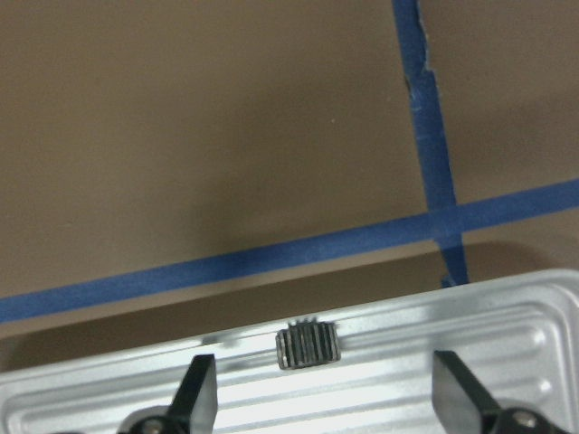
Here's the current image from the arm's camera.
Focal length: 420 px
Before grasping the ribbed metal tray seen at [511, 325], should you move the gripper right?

yes

